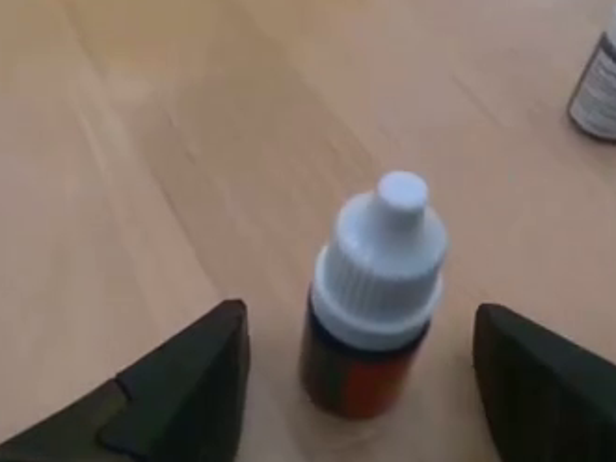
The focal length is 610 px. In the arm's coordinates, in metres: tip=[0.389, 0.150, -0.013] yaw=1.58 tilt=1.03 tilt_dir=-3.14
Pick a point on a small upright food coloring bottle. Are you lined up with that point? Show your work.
Small upright food coloring bottle: at (367, 321)
Spot straight below the gripper: (370, 327)
Offset right in the picture ≈ -0.004 m
Offset up in the picture ≈ -0.016 m
Picture right, in the arm's axes = (cos(yaw), sin(yaw)) = (cos(1.58), sin(1.58)) = (-0.009, 1.000)
Picture up, in the arm's axes = (-sin(yaw), cos(yaw)) = (-1.000, -0.009)
Move = offset right · picture right + offset up · picture up = -0.004 · (-0.009, 1.000) + (-0.016) · (-1.000, -0.009) = (0.016, -0.004) m
Goal = tip + move = (0.389, 0.150) + (0.016, -0.004) = (0.405, 0.146) m
Distance to move = √(0.016² + (-0.004)²) = 0.016 m
Lined up (within 0.02 m)? 0.016 < 0.02, so yes
